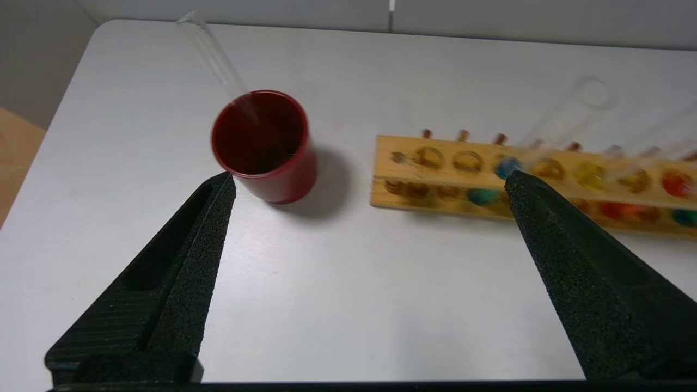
which of the empty tube at 215,51 and the red cup at 265,146 does the camera see from farther away Answer: The empty tube.
Farther one, point 279,292 or point 80,150? Answer: Point 80,150.
Give me the depth of point 360,261. I need it in inches. Answer: 13.4 inches.
What's the camera depth reading for point 656,145? I need it in inches. Answer: 14.0 inches.
Give the depth of point 86,240 relative to the camera. I need it in inches. Answer: 14.5 inches.
Estimate the extra distance from the camera to point 68,133 compared with point 39,298. I need it in inches. Answer: 2.6 inches.
